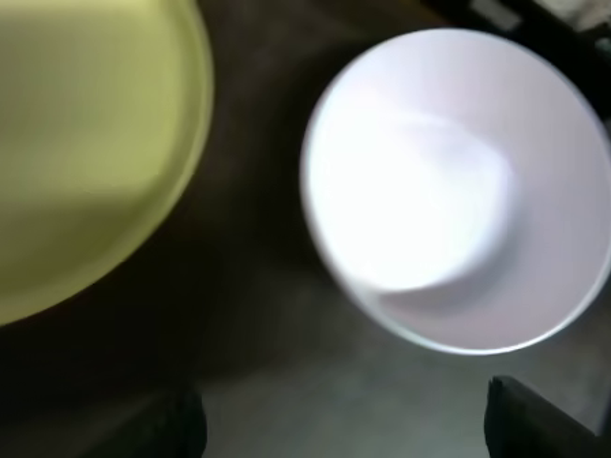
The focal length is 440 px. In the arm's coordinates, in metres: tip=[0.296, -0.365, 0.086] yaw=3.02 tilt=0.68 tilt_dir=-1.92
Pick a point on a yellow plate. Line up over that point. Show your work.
Yellow plate: pixel (55, 87)
Spot straight below the gripper: (293, 371)
Offset right in the picture ≈ -0.103 m
Offset up in the picture ≈ 0.113 m
Picture right, in the arm's axes = (cos(yaw), sin(yaw)) = (cos(3.02), sin(3.02)) = (-0.993, 0.121)
Picture up, in the arm's axes = (-sin(yaw), cos(yaw)) = (-0.121, -0.993)
Move = offset right × picture right + offset up × picture up = -0.103 × (-0.993, 0.121) + 0.113 × (-0.121, -0.993) = (0.089, -0.125) m
New position = tip + move = (0.296, -0.365) + (0.089, -0.125) = (0.385, -0.490) m
Distance to move = √(0.089² + (-0.125)²) = 0.153 m
Lined up before the move (within 0.02 m)? 0.153 ≥ 0.02, so no
